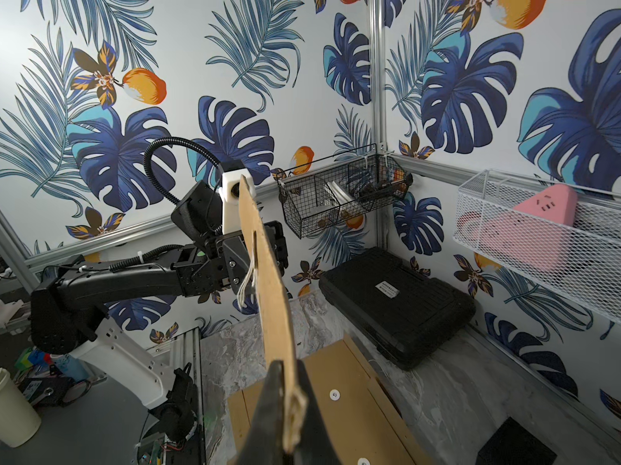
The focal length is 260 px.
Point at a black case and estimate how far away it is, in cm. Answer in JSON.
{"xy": [407, 323], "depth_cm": 66.8}
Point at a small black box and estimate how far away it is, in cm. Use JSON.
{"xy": [514, 446], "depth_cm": 45.5}
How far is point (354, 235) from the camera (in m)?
0.990
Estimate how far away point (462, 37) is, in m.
0.537
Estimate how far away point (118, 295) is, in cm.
40.6
